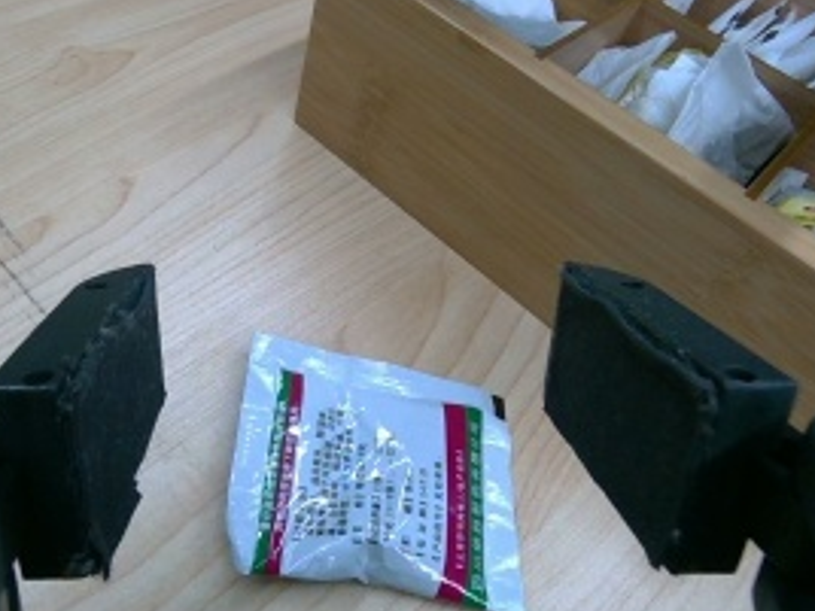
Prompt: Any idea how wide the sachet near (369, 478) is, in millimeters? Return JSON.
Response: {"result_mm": 79}

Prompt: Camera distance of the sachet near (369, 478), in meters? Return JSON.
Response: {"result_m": 0.179}

